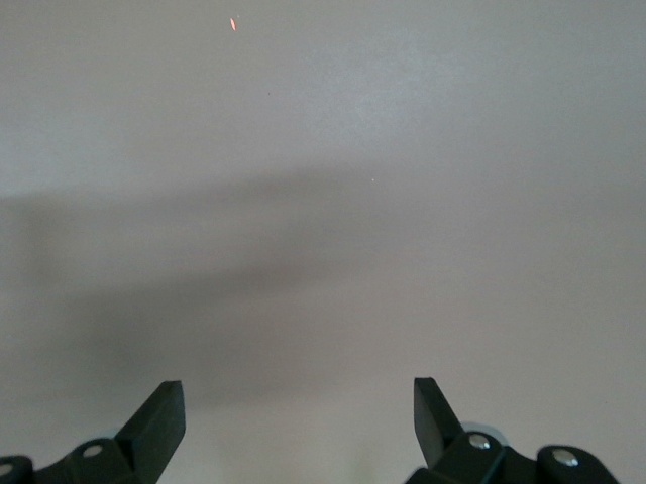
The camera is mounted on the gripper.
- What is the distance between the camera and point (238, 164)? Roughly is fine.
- Roughly 0.46 m
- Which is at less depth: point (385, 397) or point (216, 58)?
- Point (216, 58)
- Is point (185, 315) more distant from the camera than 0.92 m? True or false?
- False
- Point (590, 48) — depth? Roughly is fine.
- Roughly 0.43 m
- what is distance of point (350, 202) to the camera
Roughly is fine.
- Roughly 0.47 m
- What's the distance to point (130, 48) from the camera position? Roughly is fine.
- Roughly 0.43 m
